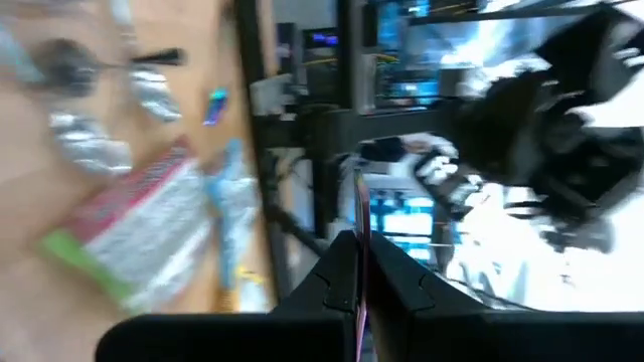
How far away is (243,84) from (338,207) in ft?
1.480

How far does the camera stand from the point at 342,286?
2.68 inches

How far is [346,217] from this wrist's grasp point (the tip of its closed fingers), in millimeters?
835

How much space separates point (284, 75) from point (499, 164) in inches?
18.46

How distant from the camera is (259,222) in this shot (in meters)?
0.560

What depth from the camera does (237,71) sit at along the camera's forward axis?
473 millimetres

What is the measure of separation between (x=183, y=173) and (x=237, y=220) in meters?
0.085

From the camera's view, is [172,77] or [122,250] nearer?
[122,250]

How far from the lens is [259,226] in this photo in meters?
0.561

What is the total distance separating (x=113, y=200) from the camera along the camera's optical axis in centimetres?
23.7

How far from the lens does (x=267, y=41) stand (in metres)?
0.573

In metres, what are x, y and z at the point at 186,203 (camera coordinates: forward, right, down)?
(0.292, -0.124, 0.017)

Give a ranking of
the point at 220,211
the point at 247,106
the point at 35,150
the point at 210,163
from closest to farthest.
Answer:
the point at 35,150, the point at 220,211, the point at 210,163, the point at 247,106

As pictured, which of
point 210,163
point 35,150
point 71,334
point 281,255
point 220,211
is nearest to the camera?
point 35,150

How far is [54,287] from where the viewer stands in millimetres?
211

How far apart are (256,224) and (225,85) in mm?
227

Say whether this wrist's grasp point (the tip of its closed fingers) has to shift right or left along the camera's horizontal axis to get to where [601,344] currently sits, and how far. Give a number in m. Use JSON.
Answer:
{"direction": "right", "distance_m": 0.020}

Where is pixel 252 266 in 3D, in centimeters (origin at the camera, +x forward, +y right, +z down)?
(52.7, -11.7, 13.4)

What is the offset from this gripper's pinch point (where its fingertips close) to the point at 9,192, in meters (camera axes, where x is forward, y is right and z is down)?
(0.076, -0.191, -0.014)

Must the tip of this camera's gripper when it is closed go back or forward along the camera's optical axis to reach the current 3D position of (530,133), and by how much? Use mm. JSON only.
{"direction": "forward", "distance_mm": 129}

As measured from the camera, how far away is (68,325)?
0.721 ft

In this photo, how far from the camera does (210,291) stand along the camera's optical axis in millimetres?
402

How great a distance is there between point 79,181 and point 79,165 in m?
0.011

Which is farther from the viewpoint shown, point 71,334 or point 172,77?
point 172,77

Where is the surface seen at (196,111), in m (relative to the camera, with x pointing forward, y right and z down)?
(0.373, -0.147, -0.084)

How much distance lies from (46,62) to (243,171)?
0.718 feet

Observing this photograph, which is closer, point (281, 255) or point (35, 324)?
point (35, 324)
